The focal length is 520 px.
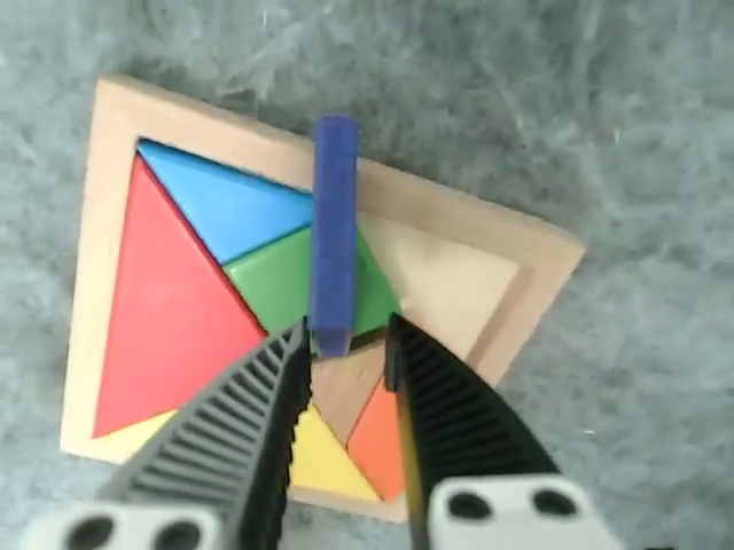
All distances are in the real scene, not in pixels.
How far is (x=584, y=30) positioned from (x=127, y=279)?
0.13 meters

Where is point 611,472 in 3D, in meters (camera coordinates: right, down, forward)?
(0.093, 0.074, 0.196)

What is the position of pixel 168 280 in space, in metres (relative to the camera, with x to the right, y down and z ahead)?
(-0.052, 0.001, 0.136)

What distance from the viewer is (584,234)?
0.477 ft

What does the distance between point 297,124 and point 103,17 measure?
0.154 feet

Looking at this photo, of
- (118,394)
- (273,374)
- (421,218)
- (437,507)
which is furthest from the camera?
(118,394)

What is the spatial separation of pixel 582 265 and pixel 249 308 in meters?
0.10

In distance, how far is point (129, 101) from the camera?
114mm

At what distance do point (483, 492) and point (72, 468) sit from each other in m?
0.16

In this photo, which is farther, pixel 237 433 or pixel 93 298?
pixel 93 298

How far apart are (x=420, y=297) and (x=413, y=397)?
0.172ft

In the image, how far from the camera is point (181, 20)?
11.4cm

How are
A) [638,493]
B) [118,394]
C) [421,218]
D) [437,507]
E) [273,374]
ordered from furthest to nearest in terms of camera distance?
[638,493]
[118,394]
[421,218]
[273,374]
[437,507]

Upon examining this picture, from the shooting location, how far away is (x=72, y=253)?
0.463ft

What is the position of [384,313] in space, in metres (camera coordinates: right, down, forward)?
(0.006, 0.011, 0.146)

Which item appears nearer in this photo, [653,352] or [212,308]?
[212,308]

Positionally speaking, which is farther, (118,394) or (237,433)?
(118,394)

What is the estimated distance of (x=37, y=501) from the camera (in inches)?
7.50

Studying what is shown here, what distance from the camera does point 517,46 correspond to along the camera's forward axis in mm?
120

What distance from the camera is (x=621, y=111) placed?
12.9 centimetres

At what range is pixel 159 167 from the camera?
0.12 meters

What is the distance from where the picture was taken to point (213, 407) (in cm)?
9.5

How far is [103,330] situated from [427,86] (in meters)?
0.11
